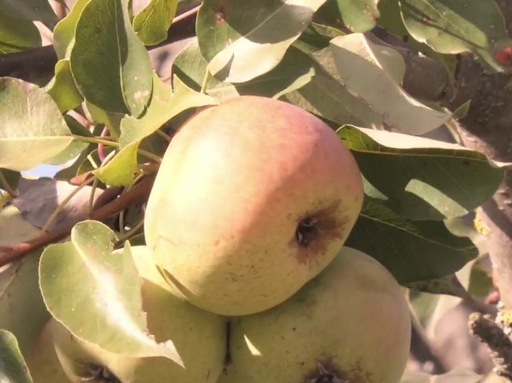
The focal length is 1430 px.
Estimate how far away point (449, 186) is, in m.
0.469
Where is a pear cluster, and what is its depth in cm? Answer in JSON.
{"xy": [242, 296], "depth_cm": 43.8}
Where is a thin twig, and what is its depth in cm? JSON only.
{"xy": [51, 236], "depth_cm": 49.3}
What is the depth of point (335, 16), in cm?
51.7
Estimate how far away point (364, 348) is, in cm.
46.0
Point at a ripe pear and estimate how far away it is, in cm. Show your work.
Position in the image: (250, 204)
Opposite edges: (176, 287), (324, 122)
Span in the image = sqrt((324 - 176)^2 + (287 - 122)^2) = 222 px
Real span ≈ 6.7 cm
Depth = focal length * real span / span in the image = 1430 * 6.7 / 222 = 43.2 cm
